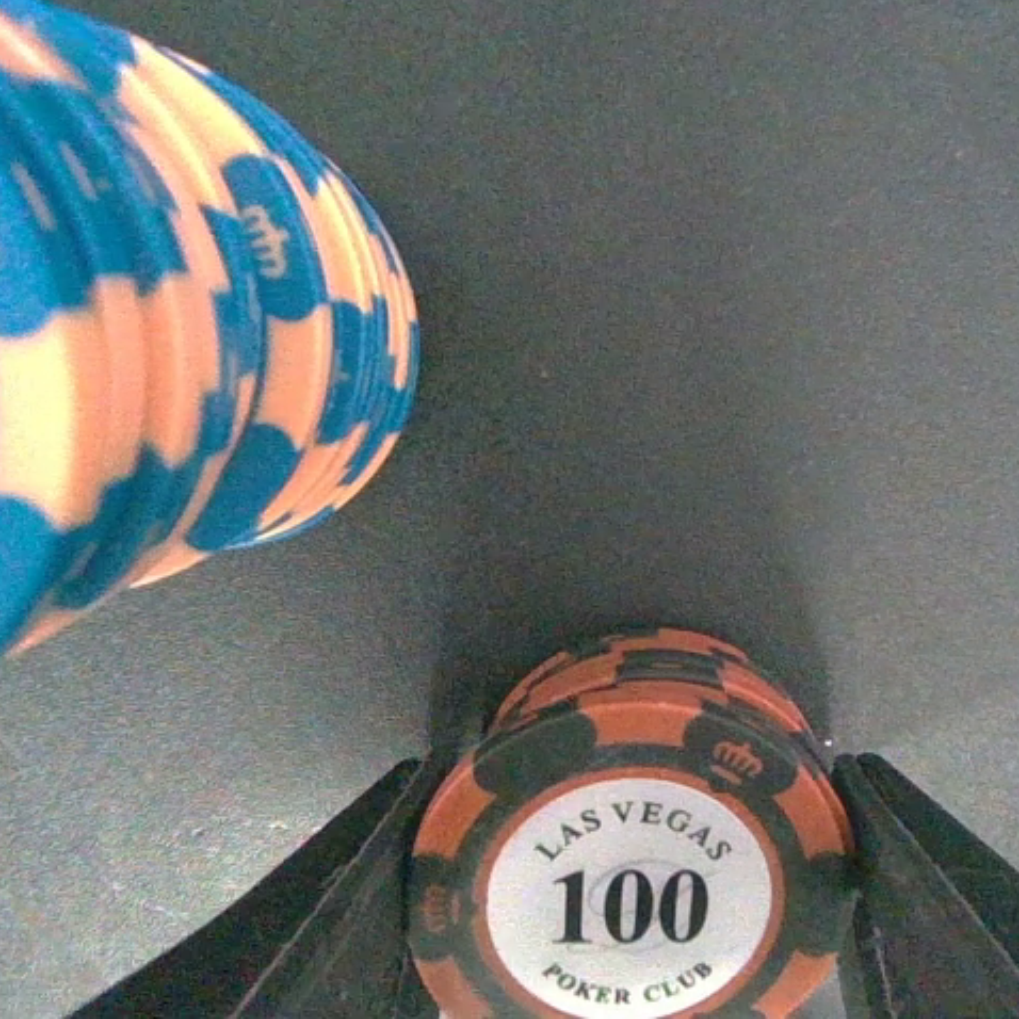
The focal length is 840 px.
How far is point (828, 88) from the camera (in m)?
0.085
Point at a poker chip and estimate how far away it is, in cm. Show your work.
Pixel: (636, 853)
Opposite edges: (423, 823), (849, 823)
Apparent span = 849 - 423 = 426 px
True span ≈ 4.0 cm
Depth = focal length × true span / apparent span = 840 × 4.0 / 426 = 7.9 cm
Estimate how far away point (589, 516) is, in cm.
9.3
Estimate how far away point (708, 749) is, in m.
0.075
